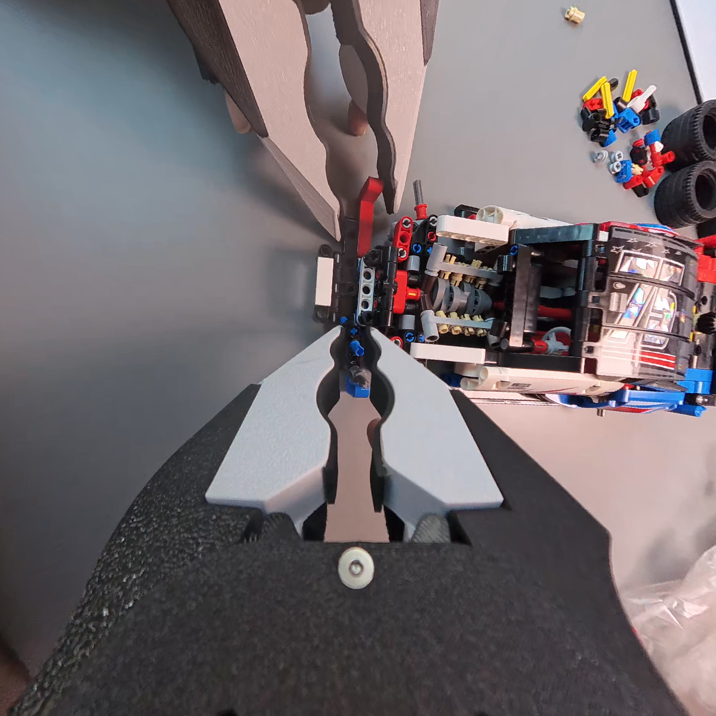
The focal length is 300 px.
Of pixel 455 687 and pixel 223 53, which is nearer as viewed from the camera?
pixel 455 687

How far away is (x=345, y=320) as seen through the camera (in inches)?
6.55

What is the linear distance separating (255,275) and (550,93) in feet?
0.790

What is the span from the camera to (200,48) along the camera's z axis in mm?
98

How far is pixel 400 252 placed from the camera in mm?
161

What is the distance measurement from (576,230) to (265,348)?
17.0 cm

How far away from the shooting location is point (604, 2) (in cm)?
21.7

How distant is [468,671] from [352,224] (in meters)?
0.179

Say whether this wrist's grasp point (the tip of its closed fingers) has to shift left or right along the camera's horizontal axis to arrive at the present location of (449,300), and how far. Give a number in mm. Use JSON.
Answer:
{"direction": "right", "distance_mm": 50}

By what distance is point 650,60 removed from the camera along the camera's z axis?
23.1 cm

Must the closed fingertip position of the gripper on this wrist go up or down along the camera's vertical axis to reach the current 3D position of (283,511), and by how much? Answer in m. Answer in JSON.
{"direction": "down", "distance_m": 0.047}

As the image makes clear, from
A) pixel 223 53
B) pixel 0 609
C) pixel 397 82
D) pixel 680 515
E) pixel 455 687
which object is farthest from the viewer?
pixel 680 515

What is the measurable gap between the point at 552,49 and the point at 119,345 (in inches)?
13.19

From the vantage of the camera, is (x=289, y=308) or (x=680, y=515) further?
(x=680, y=515)

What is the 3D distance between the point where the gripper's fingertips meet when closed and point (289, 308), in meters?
0.047

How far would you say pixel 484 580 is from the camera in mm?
48

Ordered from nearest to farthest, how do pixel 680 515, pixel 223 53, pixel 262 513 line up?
pixel 262 513, pixel 223 53, pixel 680 515

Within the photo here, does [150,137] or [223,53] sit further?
[150,137]

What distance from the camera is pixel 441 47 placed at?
0.617 ft

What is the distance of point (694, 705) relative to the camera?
0.236 m

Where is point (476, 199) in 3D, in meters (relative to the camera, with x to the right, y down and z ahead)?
(0.079, -0.106, 0.200)

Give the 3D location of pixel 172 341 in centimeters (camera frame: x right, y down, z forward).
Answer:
(-9.9, -0.9, 16.0)

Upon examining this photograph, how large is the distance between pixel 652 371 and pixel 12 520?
12.87 inches

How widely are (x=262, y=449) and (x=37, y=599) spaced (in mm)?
185

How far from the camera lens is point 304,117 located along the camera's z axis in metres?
0.121

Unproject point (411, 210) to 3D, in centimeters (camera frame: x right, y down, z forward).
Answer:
(3.4, -9.3, 19.0)

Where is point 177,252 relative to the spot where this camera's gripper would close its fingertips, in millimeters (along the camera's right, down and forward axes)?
(-95, -41, 5)
